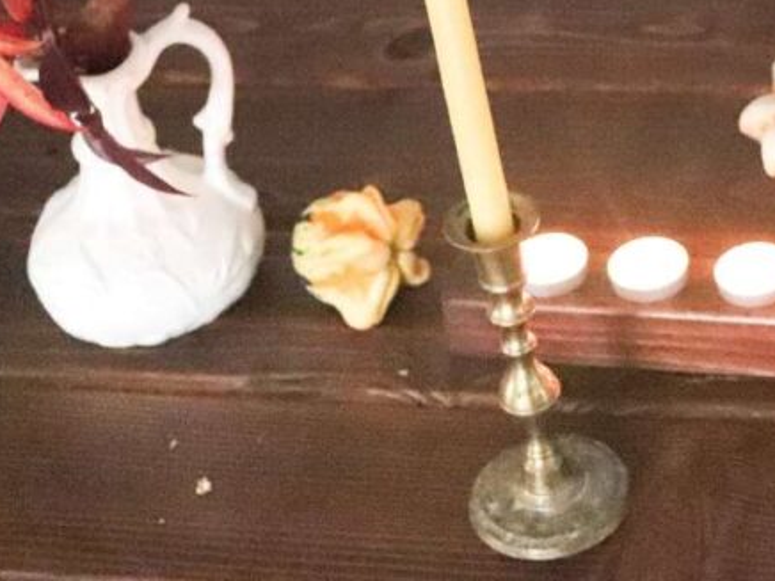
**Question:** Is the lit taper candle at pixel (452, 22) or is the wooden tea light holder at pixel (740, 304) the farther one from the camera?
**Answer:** the wooden tea light holder

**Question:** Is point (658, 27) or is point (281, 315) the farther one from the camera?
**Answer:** point (658, 27)

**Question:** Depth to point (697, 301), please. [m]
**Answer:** 1.28 metres

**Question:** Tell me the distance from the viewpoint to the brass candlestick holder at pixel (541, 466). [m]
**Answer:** 1.21 metres

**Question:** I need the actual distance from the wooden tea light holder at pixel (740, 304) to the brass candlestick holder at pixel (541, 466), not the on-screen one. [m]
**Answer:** 0.13 metres

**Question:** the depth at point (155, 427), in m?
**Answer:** 1.30 metres

